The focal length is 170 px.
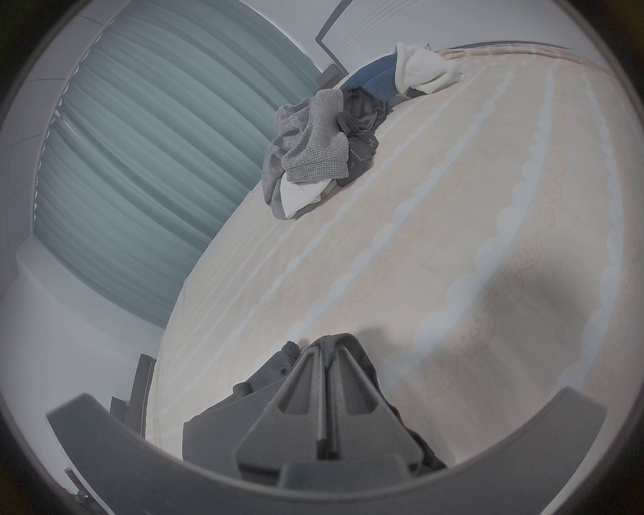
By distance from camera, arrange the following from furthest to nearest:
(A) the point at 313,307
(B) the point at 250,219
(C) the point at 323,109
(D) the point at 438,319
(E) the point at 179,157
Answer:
1. (E) the point at 179,157
2. (B) the point at 250,219
3. (C) the point at 323,109
4. (A) the point at 313,307
5. (D) the point at 438,319

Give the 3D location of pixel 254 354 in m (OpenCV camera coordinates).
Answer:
(-0.073, 0.105, 0.167)

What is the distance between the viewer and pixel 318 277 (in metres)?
0.167

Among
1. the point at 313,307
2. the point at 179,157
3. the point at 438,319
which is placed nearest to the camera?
the point at 438,319

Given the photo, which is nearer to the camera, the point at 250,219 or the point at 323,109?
the point at 323,109

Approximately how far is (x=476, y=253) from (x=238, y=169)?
1520 millimetres

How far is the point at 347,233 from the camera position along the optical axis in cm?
17.3

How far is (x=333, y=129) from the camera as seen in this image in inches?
8.39

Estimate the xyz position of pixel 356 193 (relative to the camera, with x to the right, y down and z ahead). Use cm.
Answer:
(4.2, -7.7, 20.0)

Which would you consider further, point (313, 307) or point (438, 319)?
point (313, 307)

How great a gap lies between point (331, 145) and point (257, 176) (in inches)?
51.91

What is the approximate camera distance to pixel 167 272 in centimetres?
142.8

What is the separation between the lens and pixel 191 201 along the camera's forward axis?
1202 mm

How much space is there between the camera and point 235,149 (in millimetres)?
1118

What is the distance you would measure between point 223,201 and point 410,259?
61.19 inches

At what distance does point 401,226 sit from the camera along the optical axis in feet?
0.433

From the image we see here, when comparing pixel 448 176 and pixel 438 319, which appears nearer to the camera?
pixel 438 319

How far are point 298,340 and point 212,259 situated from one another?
0.704 metres

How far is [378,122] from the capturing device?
27.4 cm

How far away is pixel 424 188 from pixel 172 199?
67.61 inches

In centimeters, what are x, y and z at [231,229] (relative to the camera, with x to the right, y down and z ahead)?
(-40.1, -12.5, 71.6)

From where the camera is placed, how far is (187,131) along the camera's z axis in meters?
0.910

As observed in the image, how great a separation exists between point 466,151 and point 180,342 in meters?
0.754
